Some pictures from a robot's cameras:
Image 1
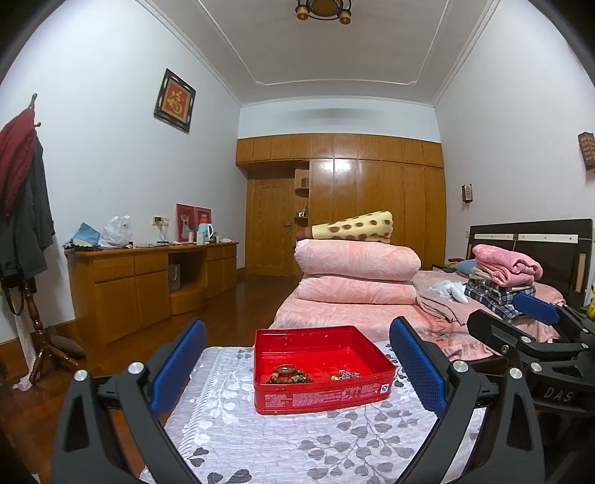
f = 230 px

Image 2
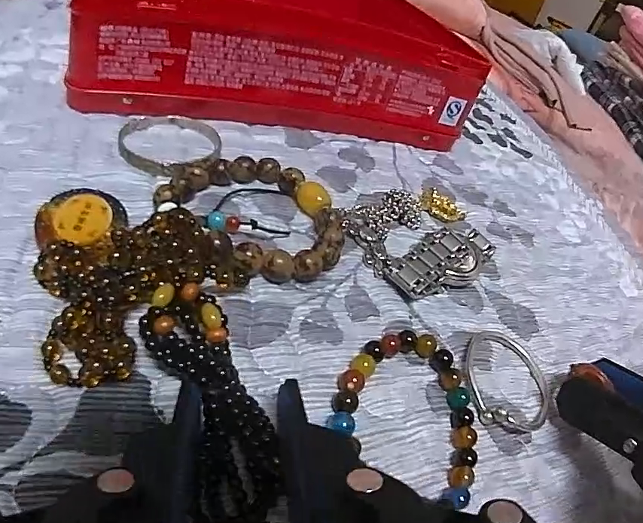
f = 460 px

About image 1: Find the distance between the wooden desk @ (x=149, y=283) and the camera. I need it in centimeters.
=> Around 145.9 cm
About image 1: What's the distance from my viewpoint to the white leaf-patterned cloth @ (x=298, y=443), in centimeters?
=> Around 24.1 cm
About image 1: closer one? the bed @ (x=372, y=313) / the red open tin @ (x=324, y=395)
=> The red open tin
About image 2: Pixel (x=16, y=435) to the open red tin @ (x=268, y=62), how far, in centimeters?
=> Around 19.5 cm
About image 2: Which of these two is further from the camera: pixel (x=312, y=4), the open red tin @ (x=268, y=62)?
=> Pixel (x=312, y=4)
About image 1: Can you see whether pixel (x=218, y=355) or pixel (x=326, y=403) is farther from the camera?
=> Pixel (x=218, y=355)
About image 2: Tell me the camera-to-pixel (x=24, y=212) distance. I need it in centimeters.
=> Around 14.6 cm
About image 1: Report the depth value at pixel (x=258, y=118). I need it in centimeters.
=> Around 358.7 cm
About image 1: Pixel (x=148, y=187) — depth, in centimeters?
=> Around 185.6 cm
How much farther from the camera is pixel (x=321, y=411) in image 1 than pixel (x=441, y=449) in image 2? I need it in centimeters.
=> 17.6 cm
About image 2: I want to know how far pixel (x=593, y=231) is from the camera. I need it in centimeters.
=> Around 30.6 cm
